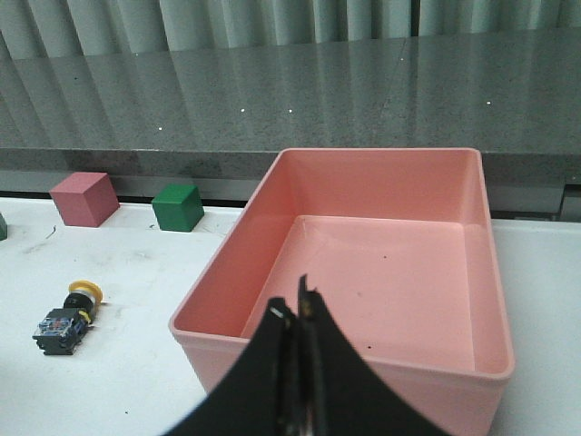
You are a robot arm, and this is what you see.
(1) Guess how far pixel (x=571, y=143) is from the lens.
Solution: 52.4 cm
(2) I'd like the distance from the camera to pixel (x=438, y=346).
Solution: 41.6 cm
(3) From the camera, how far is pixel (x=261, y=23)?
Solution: 117.2 cm
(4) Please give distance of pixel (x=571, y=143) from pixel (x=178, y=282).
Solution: 49.2 cm
